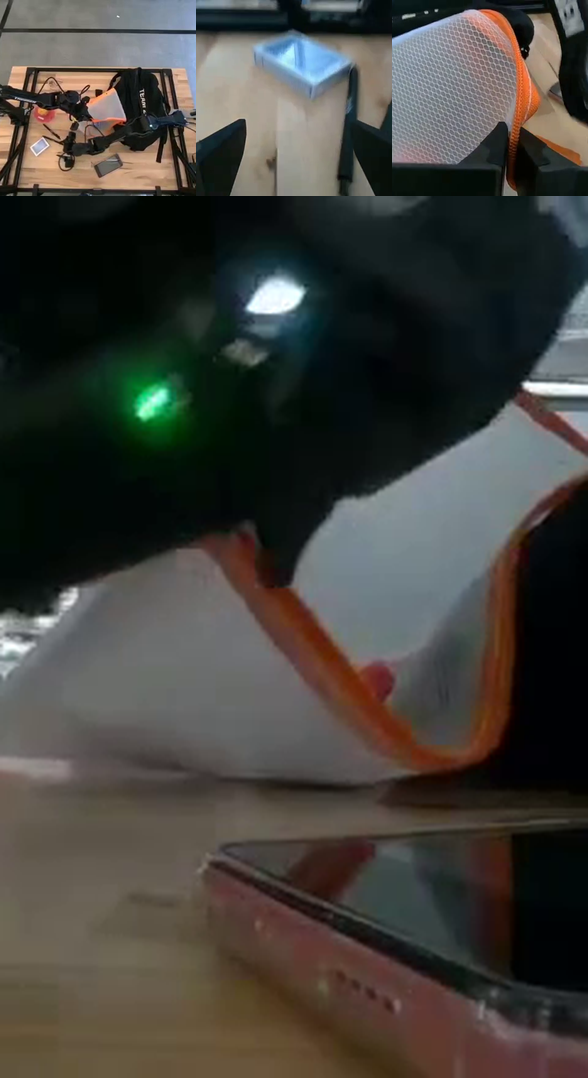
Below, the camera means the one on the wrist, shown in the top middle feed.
i need the depth for the small silver box @ (x=300, y=62) Around 7.3 inches.
how much to nudge the hand left or right for the small silver box @ (x=300, y=62) For the small silver box @ (x=300, y=62): 0.3 inches right.
The small silver box @ (x=300, y=62): does the gripper go up or down in its camera picture to point straight at it? Head up to aim at the small silver box @ (x=300, y=62).
